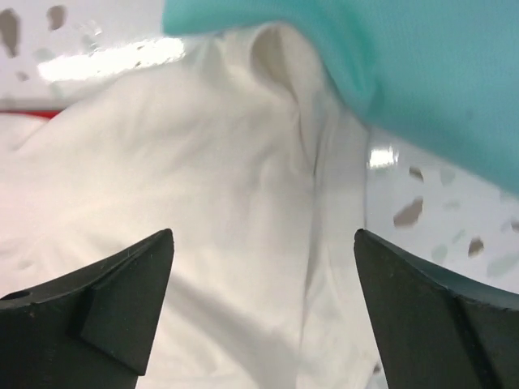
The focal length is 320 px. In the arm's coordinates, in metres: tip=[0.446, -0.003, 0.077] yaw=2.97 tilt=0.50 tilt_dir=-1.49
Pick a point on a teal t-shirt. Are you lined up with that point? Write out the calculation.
Teal t-shirt: at (422, 65)
Spot straight below the gripper: (276, 193)
Offset right in the picture ≈ 0.065 m
Offset up in the picture ≈ 0.075 m
Picture right, in the arm's axes = (cos(yaw), sin(yaw)) = (cos(2.97), sin(2.97)) = (-0.985, 0.171)
Picture up, in the arm's axes = (-sin(yaw), cos(yaw)) = (-0.171, -0.985)
Move = offset right · picture right + offset up · picture up = 0.065 · (-0.985, 0.171) + 0.075 · (-0.171, -0.985) = (-0.077, -0.063) m
Goal = tip + move = (0.446, -0.003) + (-0.077, -0.063) = (0.369, -0.066) m
Distance to move = √((-0.077)² + (-0.063)²) = 0.099 m
Lined up (within 0.02 m)? 0.099 ≥ 0.02, so no
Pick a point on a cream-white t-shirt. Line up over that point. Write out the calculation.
Cream-white t-shirt: at (162, 178)
Spot straight below the gripper: (276, 193)
Offset right in the picture ≈ -0.074 m
Offset up in the picture ≈ 0.006 m
Picture right, in the arm's axes = (cos(yaw), sin(yaw)) = (cos(2.97), sin(2.97)) = (-0.985, 0.171)
Picture up, in the arm's axes = (-sin(yaw), cos(yaw)) = (-0.171, -0.985)
Move = offset right · picture right + offset up · picture up = -0.074 · (-0.985, 0.171) + 0.006 · (-0.171, -0.985) = (0.072, -0.019) m
Goal = tip + move = (0.446, -0.003) + (0.072, -0.019) = (0.518, -0.022) m
Distance to move = √(0.072² + (-0.019)²) = 0.074 m
Lined up before the move (within 0.02 m)? 0.074 ≥ 0.02, so no
